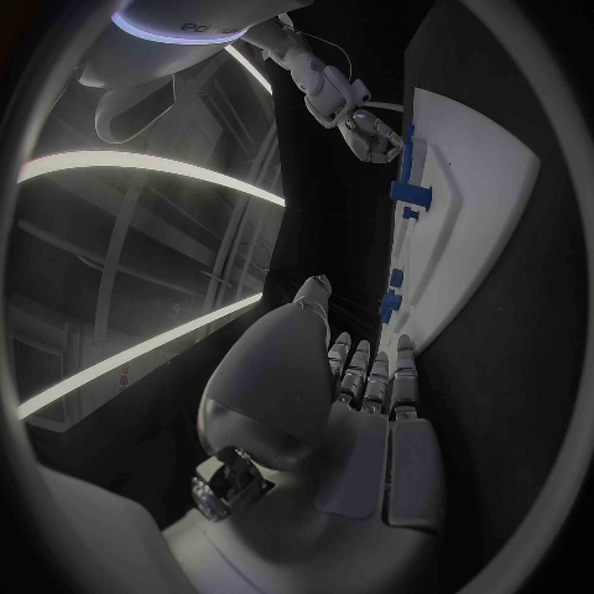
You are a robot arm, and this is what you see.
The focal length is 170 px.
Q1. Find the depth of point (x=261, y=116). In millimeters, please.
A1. Looks like 2471 mm.

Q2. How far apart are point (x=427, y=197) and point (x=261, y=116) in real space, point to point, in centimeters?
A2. They're about 370.1 cm apart.

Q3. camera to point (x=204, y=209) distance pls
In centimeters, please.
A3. I'd estimate 206.9 cm.

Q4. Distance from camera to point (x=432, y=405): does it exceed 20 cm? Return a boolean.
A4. false

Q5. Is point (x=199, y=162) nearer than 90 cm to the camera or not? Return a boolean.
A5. false

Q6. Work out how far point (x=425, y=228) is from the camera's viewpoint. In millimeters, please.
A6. Roughly 124 mm from the viewpoint.

